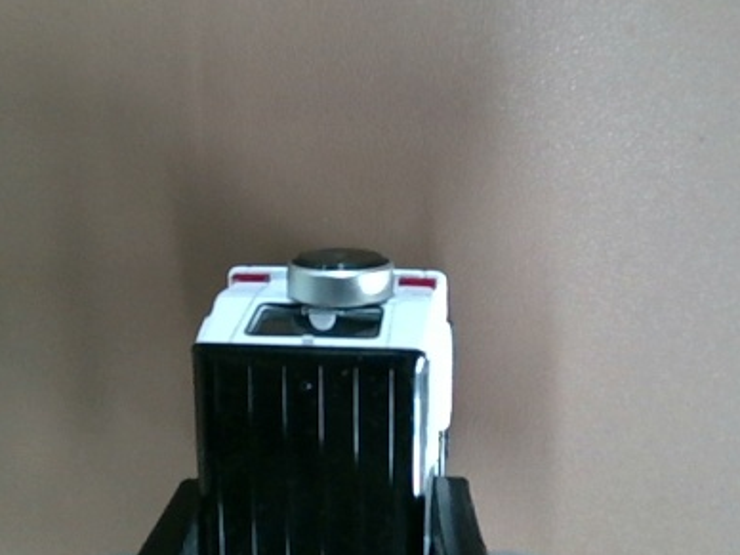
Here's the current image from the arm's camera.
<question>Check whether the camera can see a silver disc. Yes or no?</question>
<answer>Yes.</answer>
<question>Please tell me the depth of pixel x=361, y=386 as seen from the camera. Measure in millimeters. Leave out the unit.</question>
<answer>134</answer>
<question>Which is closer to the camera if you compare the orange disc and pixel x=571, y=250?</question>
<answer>Orange disc not visible.</answer>
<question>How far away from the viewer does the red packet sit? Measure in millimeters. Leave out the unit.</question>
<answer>Red packet not found.</answer>
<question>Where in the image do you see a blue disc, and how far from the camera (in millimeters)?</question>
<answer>Not in frame.</answer>
